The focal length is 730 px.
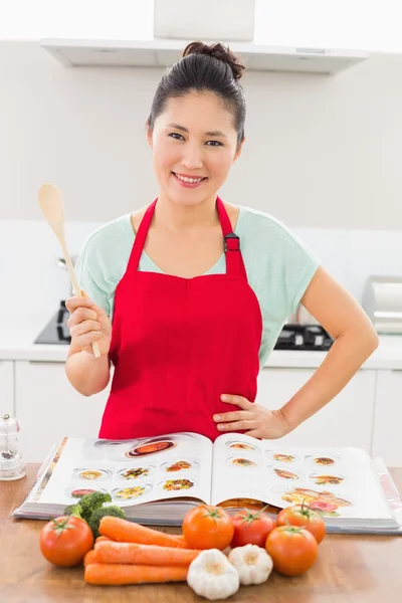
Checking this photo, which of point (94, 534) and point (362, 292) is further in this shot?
point (362, 292)

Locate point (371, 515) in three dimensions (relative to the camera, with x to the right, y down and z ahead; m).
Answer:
(0.27, 0.34, 1.16)

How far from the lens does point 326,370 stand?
63.9 inches

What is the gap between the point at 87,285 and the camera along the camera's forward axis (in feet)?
5.24

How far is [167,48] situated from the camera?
235cm

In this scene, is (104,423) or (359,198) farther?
(359,198)

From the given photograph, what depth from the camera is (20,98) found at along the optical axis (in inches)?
110

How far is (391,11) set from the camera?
3.00m

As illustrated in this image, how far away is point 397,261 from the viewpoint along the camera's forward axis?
3121 mm

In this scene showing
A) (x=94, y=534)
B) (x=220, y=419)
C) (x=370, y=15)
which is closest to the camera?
(x=94, y=534)

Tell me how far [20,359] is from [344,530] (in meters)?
1.65

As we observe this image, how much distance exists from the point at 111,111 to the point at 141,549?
2.14m

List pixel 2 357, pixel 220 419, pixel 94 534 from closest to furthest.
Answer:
pixel 94 534
pixel 220 419
pixel 2 357

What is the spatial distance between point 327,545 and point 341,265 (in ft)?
6.99

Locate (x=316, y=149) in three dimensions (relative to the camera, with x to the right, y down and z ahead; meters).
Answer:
(0.45, -0.60, 2.88)

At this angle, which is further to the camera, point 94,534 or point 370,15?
point 370,15

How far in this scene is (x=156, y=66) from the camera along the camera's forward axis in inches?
110

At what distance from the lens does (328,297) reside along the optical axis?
158 cm

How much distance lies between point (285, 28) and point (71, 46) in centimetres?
102

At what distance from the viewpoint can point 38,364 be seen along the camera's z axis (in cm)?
256

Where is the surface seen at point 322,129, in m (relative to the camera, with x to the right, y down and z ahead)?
(0.48, -0.68, 2.87)

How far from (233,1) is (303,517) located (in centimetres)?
201

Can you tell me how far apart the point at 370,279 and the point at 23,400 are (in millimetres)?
1418
